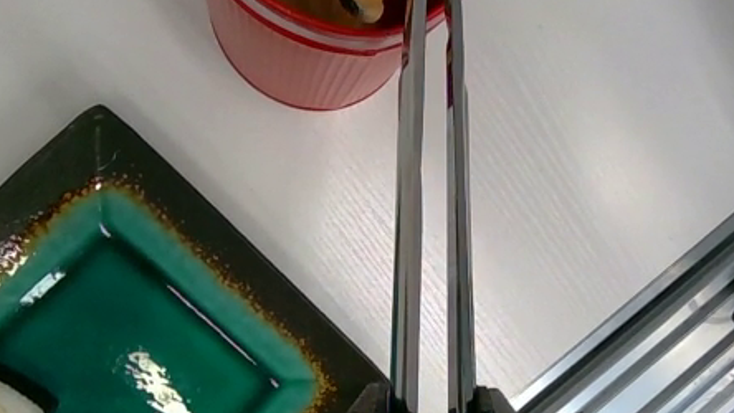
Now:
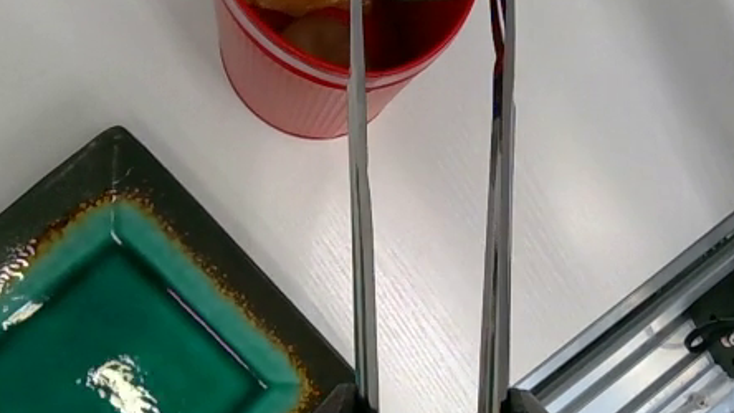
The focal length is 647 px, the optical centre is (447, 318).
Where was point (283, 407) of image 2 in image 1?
[298, 405]
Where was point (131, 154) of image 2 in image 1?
[115, 135]
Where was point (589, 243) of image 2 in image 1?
[625, 212]
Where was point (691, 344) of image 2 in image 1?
out of view
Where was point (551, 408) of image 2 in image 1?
[587, 393]
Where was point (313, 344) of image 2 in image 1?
[327, 336]
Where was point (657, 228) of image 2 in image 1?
[699, 192]
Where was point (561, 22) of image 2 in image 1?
out of view
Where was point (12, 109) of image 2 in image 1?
out of view
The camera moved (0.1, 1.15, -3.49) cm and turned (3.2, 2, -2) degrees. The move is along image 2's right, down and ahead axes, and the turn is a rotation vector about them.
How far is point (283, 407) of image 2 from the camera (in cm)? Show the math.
In image 1: (298, 405)
Lens distortion: small
With the camera's turn undone = (298, 405) rotated by (-3.2, -2, 2) degrees = (269, 437)
Shift in y = 437 - 407 = 30 px
Pixels from centre = 437 - 318 = 119 px
Depth = (focal length × move down - pixels from centre × move ahead) / shift = (647 × 1.15 - 119 × (-3.49)) / 30 = (744.05 - (-415.31)) / 30 = 1159.36 / 30 = 38.6 cm
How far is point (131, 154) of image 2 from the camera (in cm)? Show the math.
In image 1: (115, 135)
Lens distortion: small
With the camera's turn undone = (115, 135) rotated by (-3.2, -2, 2) degrees = (97, 159)
Shift in x = 97 - 131 = -34 px
Pixels from centre = 97 - 447 = -350 px
Depth = (focal length × move right - pixels from centre × move ahead) / shift = (647 × 0.1 - (-350) × (-3.49)) / (-34) = (64.7 - 1221.5) / (-34) = -1156.8 / (-34) = 34.0 cm
